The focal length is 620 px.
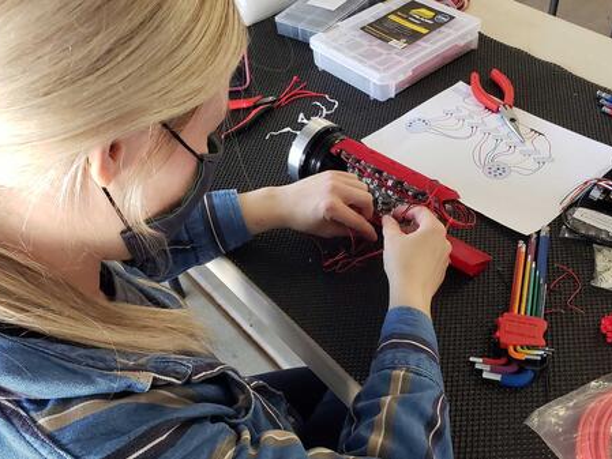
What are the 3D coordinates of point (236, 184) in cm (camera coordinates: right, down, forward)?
(-10, -6, 87)

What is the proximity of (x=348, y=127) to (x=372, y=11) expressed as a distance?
0.86ft

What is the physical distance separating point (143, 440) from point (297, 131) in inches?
22.8

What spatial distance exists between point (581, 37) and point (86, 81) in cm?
91

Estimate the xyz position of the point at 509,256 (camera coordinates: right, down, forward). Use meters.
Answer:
(0.24, 0.03, 0.73)

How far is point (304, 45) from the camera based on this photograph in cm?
110

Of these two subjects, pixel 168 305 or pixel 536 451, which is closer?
pixel 536 451

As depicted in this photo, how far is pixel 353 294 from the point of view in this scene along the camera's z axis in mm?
713

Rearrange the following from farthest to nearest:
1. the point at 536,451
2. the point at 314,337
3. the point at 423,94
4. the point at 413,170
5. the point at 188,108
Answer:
the point at 423,94, the point at 413,170, the point at 314,337, the point at 536,451, the point at 188,108

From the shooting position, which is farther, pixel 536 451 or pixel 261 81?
pixel 261 81

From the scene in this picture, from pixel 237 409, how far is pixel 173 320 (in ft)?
0.38

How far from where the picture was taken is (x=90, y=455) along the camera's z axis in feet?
1.39

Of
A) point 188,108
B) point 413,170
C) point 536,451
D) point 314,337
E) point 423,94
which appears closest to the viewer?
point 188,108

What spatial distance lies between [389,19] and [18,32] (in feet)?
2.51

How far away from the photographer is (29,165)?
43 cm

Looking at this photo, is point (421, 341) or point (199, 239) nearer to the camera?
point (421, 341)

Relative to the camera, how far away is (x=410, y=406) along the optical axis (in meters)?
0.56

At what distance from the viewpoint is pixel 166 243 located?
729mm

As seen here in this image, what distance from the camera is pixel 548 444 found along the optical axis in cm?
56

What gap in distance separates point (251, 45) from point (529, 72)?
1.57 feet

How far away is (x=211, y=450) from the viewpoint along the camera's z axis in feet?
1.59

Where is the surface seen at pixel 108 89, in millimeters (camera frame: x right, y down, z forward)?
(-129, -92, 410)

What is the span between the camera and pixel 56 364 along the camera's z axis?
1.46 ft
